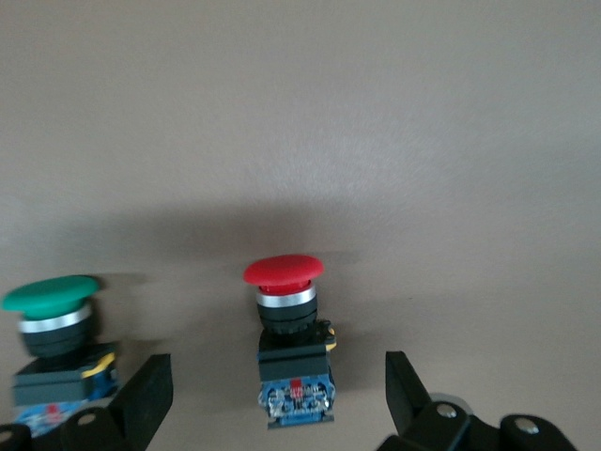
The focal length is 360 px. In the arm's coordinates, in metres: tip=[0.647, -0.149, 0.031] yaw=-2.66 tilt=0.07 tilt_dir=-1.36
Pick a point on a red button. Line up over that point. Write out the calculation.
Red button: pixel (285, 324)
Where the gripper would land: (279, 352)
Gap right in the picture ~ 0.002 m
Gap up in the picture ~ 0.013 m
Picture right, in the arm's axes = (cos(yaw), sin(yaw)) = (cos(-2.66), sin(-2.66)) = (-0.886, -0.463)
Picture up, in the arm's axes = (-sin(yaw), cos(yaw)) = (0.463, -0.886)
Move = gap right * picture right + gap up * picture up = 0.002 * (-0.886, -0.463) + 0.013 * (0.463, -0.886) = (0.004, -0.012) m
Goal = tip + move = (0.647, -0.149) + (0.004, -0.012) = (0.651, -0.161) m
Distance to move = sqrt(0.004**2 + (-0.012)**2) = 0.013 m
Lined up before moving (within 0.02 m)? 0.013 < 0.02, so yes
